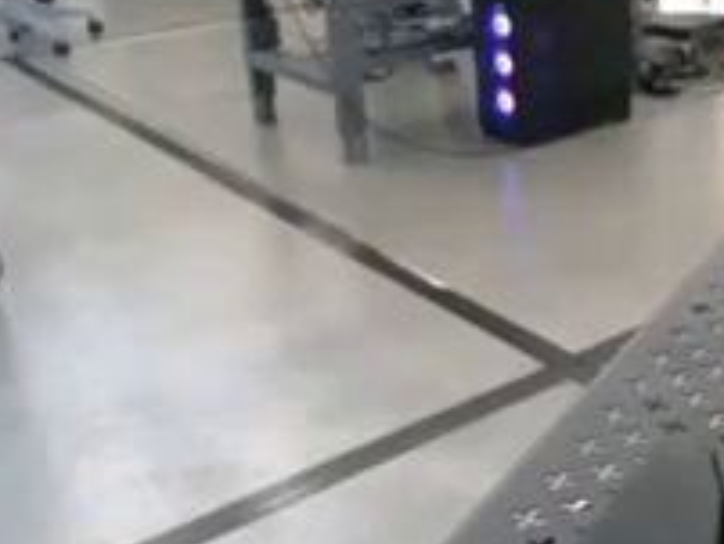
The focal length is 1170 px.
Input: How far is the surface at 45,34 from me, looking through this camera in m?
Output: 5.06 m.
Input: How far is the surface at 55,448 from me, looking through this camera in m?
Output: 2.27 m.
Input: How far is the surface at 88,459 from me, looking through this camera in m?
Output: 2.22 m.
